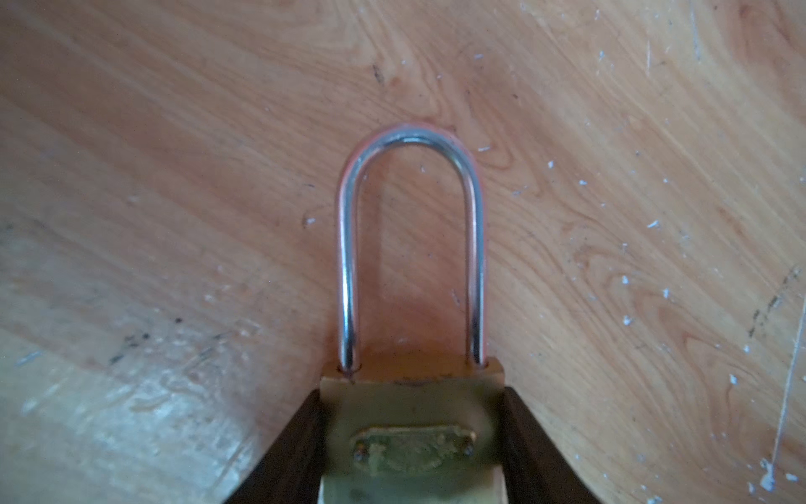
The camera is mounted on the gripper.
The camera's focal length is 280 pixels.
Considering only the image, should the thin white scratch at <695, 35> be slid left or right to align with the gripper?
left
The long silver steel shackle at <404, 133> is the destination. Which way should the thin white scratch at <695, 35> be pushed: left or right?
left
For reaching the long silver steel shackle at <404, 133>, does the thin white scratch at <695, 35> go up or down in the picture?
down
